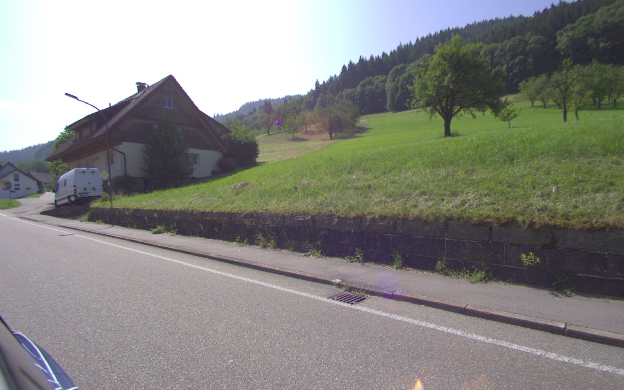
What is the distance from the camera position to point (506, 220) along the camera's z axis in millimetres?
5316

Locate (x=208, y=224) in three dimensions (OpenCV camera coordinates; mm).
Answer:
(-3417, 943, 11195)

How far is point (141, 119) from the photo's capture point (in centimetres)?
3135

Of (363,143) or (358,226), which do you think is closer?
(358,226)

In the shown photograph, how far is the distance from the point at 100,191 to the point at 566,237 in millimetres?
28633

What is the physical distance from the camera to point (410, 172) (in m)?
7.97

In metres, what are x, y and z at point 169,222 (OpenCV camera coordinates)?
(-5.54, 1.03, 13.10)

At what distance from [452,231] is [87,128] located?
3647 cm

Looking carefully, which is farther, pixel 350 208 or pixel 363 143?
pixel 363 143

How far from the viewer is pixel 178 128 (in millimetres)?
34564

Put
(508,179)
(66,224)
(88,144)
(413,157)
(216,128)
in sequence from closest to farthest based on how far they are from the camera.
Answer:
(508,179) < (413,157) < (66,224) < (88,144) < (216,128)

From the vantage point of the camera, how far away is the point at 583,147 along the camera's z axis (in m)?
6.25

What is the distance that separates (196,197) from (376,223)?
8.81 meters

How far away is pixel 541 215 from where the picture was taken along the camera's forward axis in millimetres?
5054

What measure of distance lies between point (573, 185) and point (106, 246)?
41.1ft

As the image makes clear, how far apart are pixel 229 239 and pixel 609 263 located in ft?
28.3

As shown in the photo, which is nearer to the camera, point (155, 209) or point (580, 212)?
point (580, 212)

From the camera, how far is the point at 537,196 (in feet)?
17.6

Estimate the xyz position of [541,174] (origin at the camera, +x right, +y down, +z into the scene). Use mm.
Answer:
(3978, -340, 5841)

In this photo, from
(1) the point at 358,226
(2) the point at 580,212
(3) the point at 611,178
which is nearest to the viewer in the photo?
(2) the point at 580,212

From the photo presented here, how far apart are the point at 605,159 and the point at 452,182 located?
2.40 meters

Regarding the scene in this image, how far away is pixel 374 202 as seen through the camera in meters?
7.27

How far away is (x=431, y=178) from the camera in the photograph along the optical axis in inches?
286
